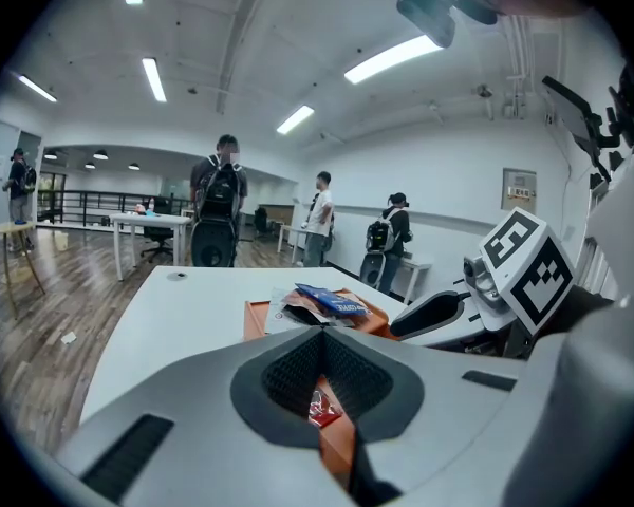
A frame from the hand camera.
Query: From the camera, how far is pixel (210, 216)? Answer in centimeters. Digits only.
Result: 107
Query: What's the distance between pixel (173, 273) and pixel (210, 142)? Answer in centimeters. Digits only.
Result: 438
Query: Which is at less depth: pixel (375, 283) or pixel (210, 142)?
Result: pixel (375, 283)
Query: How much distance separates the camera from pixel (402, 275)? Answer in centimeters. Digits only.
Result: 239
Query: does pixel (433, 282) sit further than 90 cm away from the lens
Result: Yes
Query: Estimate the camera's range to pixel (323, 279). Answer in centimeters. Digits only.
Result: 69
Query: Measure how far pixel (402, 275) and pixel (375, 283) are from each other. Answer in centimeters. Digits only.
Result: 86
